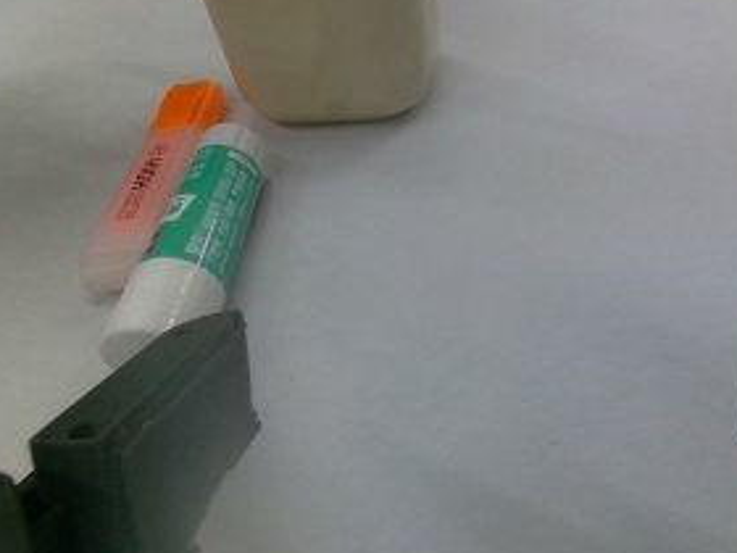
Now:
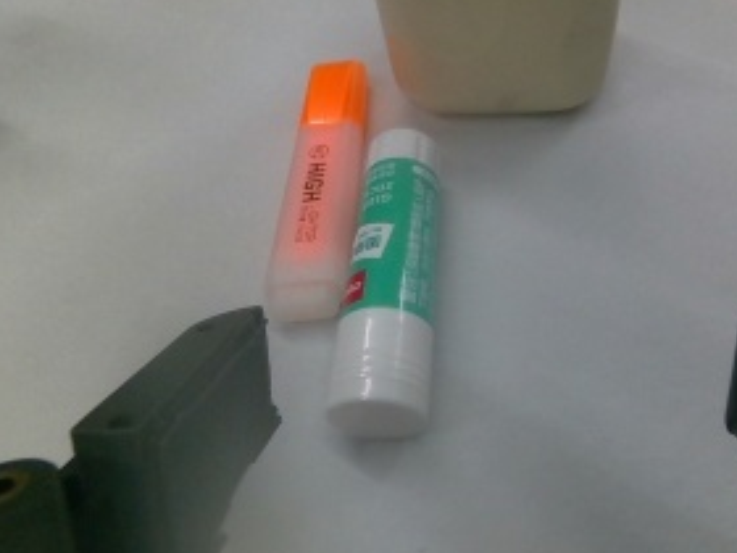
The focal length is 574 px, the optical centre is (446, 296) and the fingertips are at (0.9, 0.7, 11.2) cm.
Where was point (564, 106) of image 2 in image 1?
[391, 112]
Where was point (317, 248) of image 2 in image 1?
[134, 224]
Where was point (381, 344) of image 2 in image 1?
[156, 287]
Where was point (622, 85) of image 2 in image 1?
[448, 97]
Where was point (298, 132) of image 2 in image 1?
[146, 138]
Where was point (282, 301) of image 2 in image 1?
[94, 269]
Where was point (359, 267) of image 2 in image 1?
[157, 229]
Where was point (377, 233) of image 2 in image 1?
[179, 201]
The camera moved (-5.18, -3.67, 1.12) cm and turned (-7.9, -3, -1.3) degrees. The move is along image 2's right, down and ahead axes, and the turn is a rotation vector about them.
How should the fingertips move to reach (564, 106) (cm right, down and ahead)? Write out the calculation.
Same point in image 1: (391, 112)
Lens distortion: small
Without the rotation = (391, 112) rotated by (7.9, 3, 1.3) degrees = (424, 20)
Parallax in x = 424 - 564 = -140 px
Pixels from centre = 424 - 446 = -22 px
Depth = (focal length * move right - pixels from centre * move ahead) / parallax = (574 * (-5.18) - (-22) * 1.12) / (-140) = (-2973.32 - (-24.64)) / (-140) = -2948.68 / (-140) = 21.1 cm
Right of the camera = (x - centre x) * depth / focal length = (564 - 446) * 21.1 / 574 = 4.3 cm
Down from the camera = (y - centre y) * depth / focal length = (106 - 296) * 21.1 / 574 = -7.0 cm
From the fingertips = (right, down, depth) - fingertips = (4.3, -7.0, 21.1) - (0.9, 0.7, 11.2) = (3.4, -7.7, 9.9) cm
Between the fingers? no
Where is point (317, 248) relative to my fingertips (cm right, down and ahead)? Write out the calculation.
Same point in image 1: (134, 224)
Lens distortion: small
Without the rotation = (134, 224) rotated by (7.9, 3, 1.3) degrees = (167, 138)
Parallax in x = 167 - 317 = -150 px
Pixels from centre = 167 - 446 = -279 px
Depth = (focal length * move right - pixels from centre * move ahead) / parallax = (574 * (-5.18) - (-279) * 1.12) / (-150) = (-2973.32 - (-312.48)) / (-150) = -2660.84 / (-150) = 17.7 cm
Right of the camera = (x - centre x) * depth / focal length = (317 - 446) * 17.7 / 574 = -4.0 cm
Down from the camera = (y - centre y) * depth / focal length = (248 - 296) * 17.7 / 574 = -1.5 cm
From the fingertips = (right, down, depth) - fingertips = (-4.0, -1.5, 17.7) - (0.9, 0.7, 11.2) = (-4.9, -2.2, 6.5) cm
Between the fingers? no
